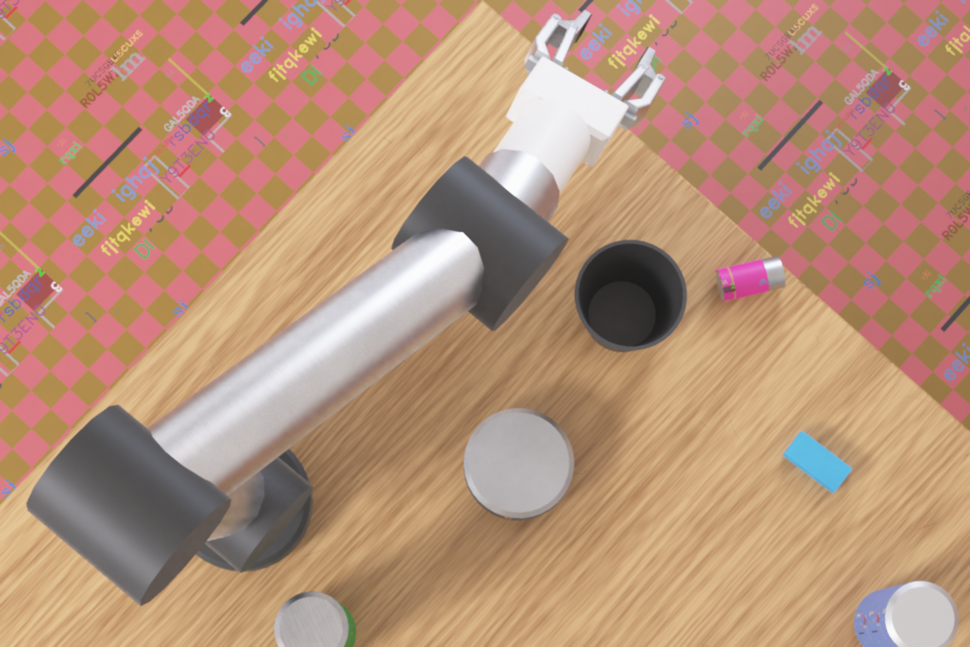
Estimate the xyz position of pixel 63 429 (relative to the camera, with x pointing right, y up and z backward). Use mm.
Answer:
(-447, -112, -2336)

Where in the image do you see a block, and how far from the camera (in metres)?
(817, 461), 1.718 metres

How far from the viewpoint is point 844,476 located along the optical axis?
67.56 inches

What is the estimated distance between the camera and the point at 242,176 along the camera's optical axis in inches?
93.83

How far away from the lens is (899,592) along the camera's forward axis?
158.3 centimetres

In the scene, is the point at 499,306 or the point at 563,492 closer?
the point at 499,306

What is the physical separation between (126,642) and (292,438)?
0.416 meters

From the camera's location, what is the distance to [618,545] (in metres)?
1.718

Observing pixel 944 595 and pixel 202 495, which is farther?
pixel 944 595

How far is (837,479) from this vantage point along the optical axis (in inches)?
67.55

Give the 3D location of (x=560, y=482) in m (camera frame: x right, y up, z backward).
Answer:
(0.058, -0.122, -1.690)

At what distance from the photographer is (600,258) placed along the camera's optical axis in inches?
65.95

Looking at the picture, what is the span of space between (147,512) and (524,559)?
0.506 m

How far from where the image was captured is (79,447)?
1.273 meters

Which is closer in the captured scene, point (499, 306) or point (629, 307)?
point (499, 306)

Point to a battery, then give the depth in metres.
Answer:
(750,278), 1.727 metres

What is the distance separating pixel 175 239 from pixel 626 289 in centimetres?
76.9

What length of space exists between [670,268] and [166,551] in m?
0.546

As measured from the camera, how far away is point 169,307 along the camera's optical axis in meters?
2.359
